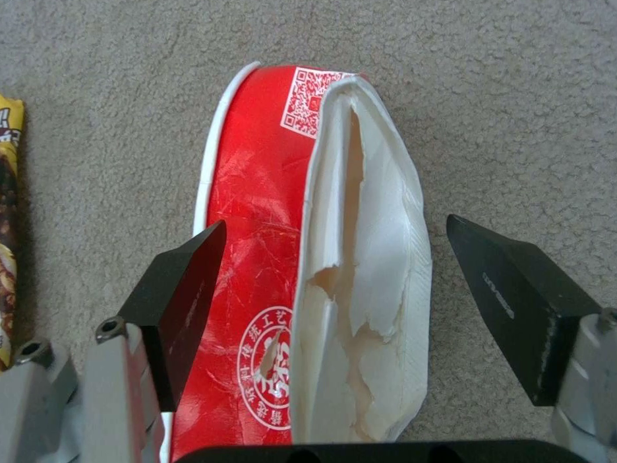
Input: Would you say the point at (252, 189) sits under 30 cm away from the camera? Answer yes or no.
Output: yes
Input: Next: depth of the point at (154, 132) minus depth of the packet at (309, 255). Report lengths in centimetres.
Output: 8.1
Input: For the log: distance between the packet at (309, 255) and the point at (252, 189) (centimetres)?
Output: 4.5
Input: Is the point at (23, 316) in front of the point at (461, 37), as seen from the camera? Answer yes or no.
Output: no
Input: Tell me which of the point at (62, 148) and the point at (205, 295) sits nearer to the lens.
Output: point at (205, 295)
